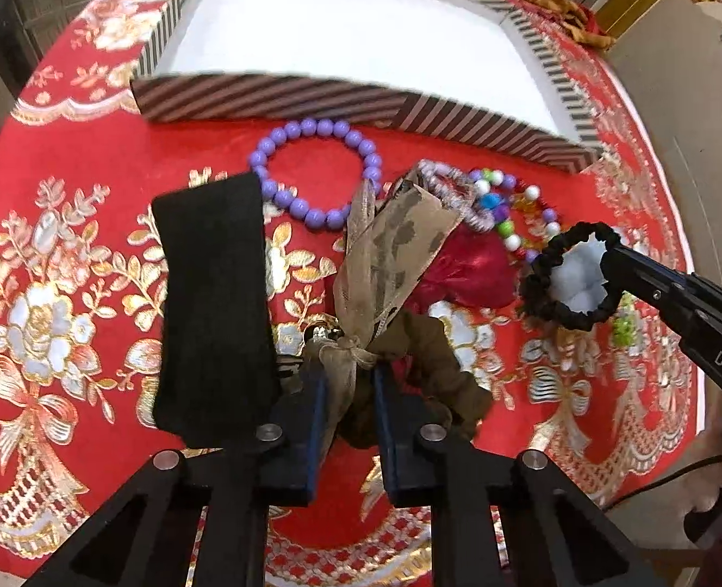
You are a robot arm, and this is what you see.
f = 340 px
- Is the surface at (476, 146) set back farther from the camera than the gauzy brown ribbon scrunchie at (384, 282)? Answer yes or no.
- yes
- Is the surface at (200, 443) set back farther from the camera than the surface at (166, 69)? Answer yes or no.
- no
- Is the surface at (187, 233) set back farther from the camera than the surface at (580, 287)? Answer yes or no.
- no
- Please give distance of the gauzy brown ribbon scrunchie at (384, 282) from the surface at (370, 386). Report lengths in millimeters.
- around 37 mm
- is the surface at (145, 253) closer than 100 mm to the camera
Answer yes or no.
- no
